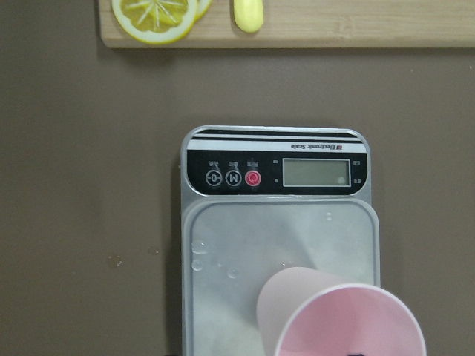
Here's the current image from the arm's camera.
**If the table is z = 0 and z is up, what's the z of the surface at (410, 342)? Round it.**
about 12 centimeters

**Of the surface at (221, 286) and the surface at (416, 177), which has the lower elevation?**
the surface at (416, 177)

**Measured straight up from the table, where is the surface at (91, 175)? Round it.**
about 0 centimeters

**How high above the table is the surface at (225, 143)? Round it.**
about 2 centimeters

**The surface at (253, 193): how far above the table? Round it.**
about 2 centimeters

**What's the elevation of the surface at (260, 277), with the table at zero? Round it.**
about 4 centimeters

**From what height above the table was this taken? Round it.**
about 27 centimeters

